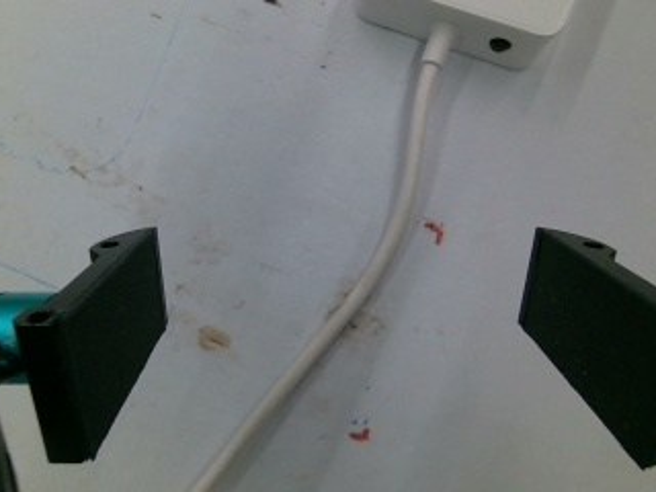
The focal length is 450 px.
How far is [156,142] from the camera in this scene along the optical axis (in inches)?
8.26

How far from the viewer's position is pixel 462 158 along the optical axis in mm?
205

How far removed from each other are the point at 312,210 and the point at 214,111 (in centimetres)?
6.7

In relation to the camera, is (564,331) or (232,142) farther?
(232,142)

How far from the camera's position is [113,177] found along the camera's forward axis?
20.9cm

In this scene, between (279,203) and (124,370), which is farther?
(279,203)

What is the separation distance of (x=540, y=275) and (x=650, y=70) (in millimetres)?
162

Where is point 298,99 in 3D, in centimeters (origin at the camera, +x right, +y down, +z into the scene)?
(-1.4, -6.9, 20.9)

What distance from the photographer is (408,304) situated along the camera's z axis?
201 mm

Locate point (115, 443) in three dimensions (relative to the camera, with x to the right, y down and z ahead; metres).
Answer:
(-0.099, 0.092, 0.201)

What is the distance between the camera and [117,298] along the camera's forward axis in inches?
3.26

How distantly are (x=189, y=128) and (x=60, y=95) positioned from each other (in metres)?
0.069

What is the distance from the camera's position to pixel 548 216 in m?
0.202

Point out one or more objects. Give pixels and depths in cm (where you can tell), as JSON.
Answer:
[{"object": "cord", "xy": [372, 277]}, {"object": "power strip", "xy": [472, 23], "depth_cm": 18.5}]

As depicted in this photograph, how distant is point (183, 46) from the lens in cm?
21.3

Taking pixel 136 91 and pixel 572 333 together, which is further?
pixel 136 91

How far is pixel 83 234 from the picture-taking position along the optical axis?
208mm

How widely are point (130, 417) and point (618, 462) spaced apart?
0.707ft
